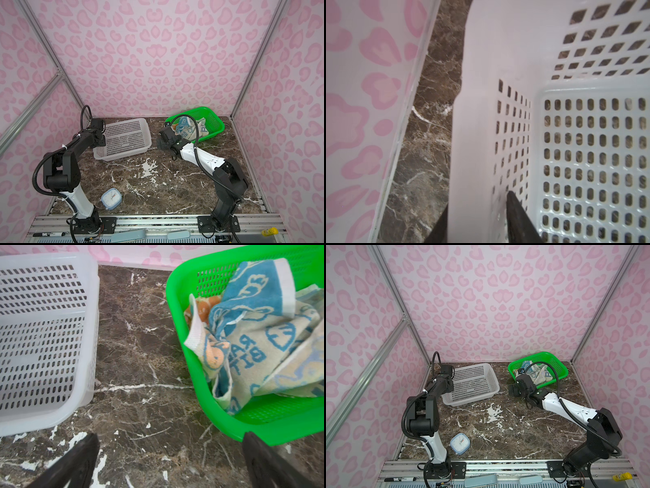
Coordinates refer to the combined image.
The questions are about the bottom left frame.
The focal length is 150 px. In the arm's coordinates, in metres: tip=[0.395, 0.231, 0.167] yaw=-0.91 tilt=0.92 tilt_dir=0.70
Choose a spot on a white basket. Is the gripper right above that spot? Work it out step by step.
White basket: pixel (87, 338)
Going straight down, the gripper lands at: (173, 435)
Offset right in the picture ≈ -0.108 m
Offset up in the picture ≈ 0.108 m
Picture right, in the arm's axes = (cos(yaw), sin(yaw)) = (cos(-0.91), sin(-0.91)) = (0.614, -0.790)
Picture up, in the arm's axes = (-sin(yaw), cos(yaw)) = (0.790, 0.614)
Move = offset right * picture right + offset up * picture up = -0.108 * (0.614, -0.790) + 0.108 * (0.790, 0.614) = (0.019, 0.152) m
New position = tip + move = (0.395, 0.231) + (0.019, 0.152) = (0.414, 0.383) m
Distance to move = sqrt(0.019^2 + 0.152^2) = 0.153 m
Lined up (within 0.02 m)? 0.153 >= 0.02, so no
